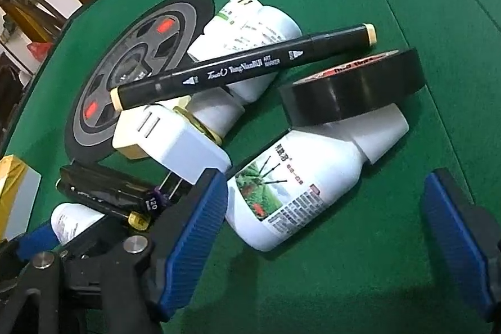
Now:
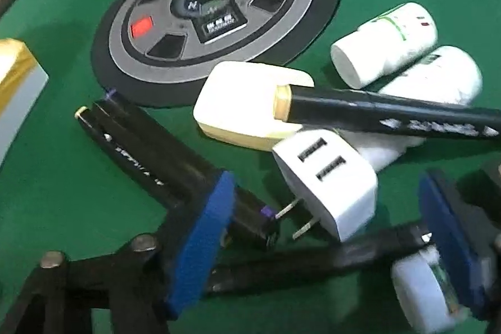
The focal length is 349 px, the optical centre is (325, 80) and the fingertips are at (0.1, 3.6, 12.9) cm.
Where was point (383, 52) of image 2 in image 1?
[218, 40]
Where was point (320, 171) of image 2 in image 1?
[147, 133]
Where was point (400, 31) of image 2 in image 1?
[228, 18]
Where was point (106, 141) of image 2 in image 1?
[73, 192]
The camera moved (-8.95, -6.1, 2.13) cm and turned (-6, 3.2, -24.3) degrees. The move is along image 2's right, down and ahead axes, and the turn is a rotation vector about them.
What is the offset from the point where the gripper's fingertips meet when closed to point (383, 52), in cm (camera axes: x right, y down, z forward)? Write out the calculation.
Match in image 1: (218, 40)
Lens distortion: small
Without the rotation = (218, 40) rotated by (6, -3.2, 24.3) degrees = (229, -44)
Parallax in x = 229 − 383 = -154 px
Pixels from centre = 229 − 325 = -96 px
Depth = (focal length × move right − pixels from centre × move ahead) / parallax = (349 × (-8.95) − (-96) × 2.13) / (-154) = (-3123.55 − (-204.48)) / (-154) = -2919.07 / (-154) = 19.0 cm
Right of the camera = (x − centre x) × depth / focal length = (383 − 325) × 19.0 / 349 = 3.2 cm
Down from the camera = (y − centre y) × depth / focal length = (52 − 80) × 19.0 / 349 = -1.5 cm
From the fingertips = (right, down, depth) − fingertips = (3.2, -1.5, 19.0) − (0.1, 3.6, 12.9) = (3.1, -5.1, 6.1) cm
Is that point where the fingertips would close? no
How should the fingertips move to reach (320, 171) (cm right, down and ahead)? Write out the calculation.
Match in image 1: (147, 133)
Lens distortion: too large to triangulate
Estimated depth ≈ 12.0 cm
Right of the camera = (x − centre x) × depth / focal length = (320 − 325) × 12.0 / 349 = -0.2 cm
Down from the camera = (y − centre y) × depth / focal length = (171 − 80) × 12.0 / 349 = 3.1 cm
From the fingertips = (right, down, depth) − fingertips = (-0.2, 3.1, 12.0) − (0.1, 3.6, 12.9) = (-0.3, -0.5, -0.9) cm
Is that point where the fingertips would close? yes
